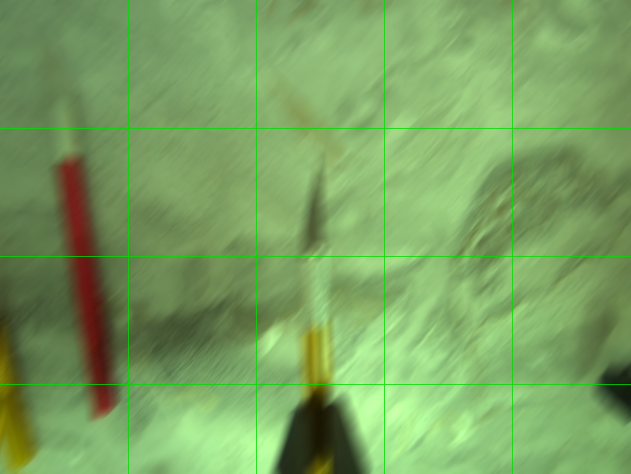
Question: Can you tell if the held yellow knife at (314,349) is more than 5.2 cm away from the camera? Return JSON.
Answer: {"result": true}

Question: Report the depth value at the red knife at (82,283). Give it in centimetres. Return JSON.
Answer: {"result_cm": 12.0}

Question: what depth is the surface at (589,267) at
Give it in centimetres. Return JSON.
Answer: {"result_cm": 18.5}

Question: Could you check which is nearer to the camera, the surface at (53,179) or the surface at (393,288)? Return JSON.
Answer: {"result": "surface at (53,179)"}

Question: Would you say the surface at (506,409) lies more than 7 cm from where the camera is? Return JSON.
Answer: {"result": true}

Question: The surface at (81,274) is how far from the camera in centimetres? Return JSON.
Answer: {"result_cm": 12.0}

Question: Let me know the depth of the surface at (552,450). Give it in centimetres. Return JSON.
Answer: {"result_cm": 17.9}

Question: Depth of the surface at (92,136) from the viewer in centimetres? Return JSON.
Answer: {"result_cm": 12.5}

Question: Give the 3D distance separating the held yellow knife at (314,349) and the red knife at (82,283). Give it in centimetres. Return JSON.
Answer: {"result_cm": 9.6}

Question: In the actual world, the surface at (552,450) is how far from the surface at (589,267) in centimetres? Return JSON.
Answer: {"result_cm": 10.6}

